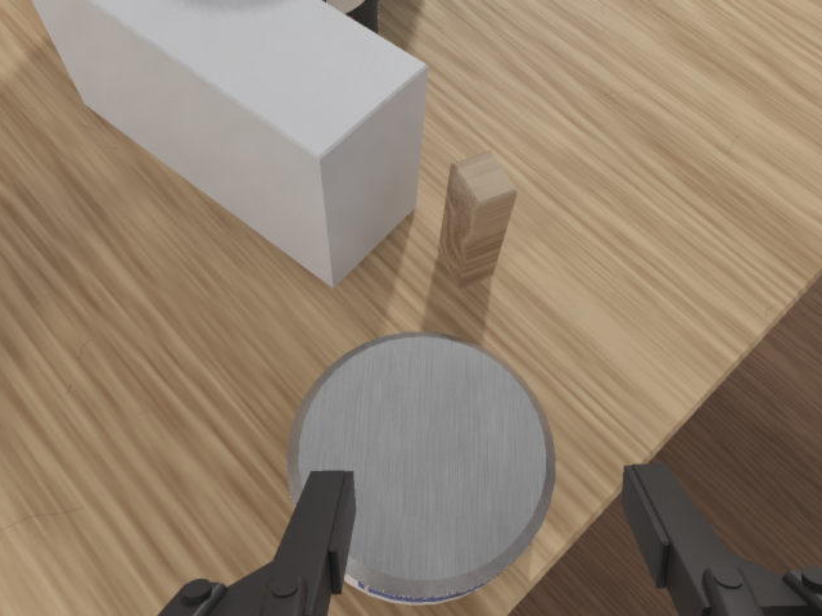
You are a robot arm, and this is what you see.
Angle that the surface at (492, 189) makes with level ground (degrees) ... 1
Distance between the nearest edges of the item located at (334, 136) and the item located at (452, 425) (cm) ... 4.1
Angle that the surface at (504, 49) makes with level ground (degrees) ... 0
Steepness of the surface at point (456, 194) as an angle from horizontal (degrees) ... 90
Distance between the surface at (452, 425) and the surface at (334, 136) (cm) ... 9.7
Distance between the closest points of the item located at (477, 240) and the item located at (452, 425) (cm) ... 3.6
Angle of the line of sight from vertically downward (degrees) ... 28
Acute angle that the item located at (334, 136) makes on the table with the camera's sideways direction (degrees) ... 39
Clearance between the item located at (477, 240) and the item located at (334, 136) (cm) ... 2.1
